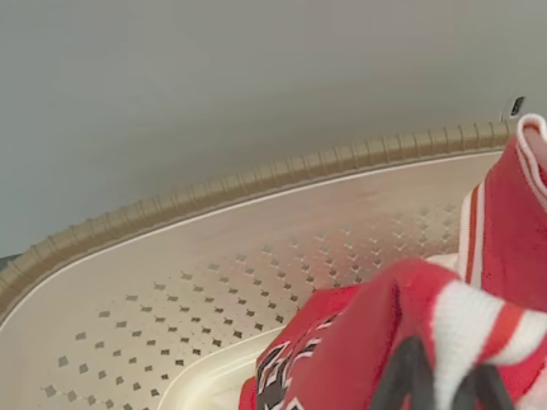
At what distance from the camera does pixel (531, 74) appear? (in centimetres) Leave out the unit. 29.9
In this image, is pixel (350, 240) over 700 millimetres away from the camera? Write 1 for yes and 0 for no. 0
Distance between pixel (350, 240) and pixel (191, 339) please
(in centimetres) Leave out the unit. 10.9
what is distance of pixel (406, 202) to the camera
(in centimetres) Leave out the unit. 29.0
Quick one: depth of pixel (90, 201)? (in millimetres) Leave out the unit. 348
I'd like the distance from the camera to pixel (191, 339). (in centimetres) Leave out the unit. 35.6
